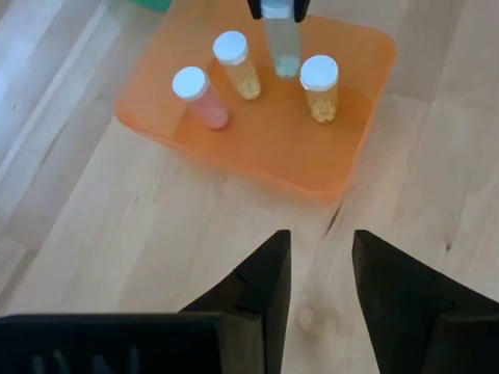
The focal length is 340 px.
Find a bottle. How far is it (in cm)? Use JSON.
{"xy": [192, 87], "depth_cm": 25.0}
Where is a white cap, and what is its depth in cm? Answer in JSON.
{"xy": [319, 73], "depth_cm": 23.7}
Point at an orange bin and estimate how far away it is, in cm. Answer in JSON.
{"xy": [296, 154], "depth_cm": 29.6}
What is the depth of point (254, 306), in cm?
6.1
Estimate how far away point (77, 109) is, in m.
0.347
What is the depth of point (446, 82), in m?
0.293
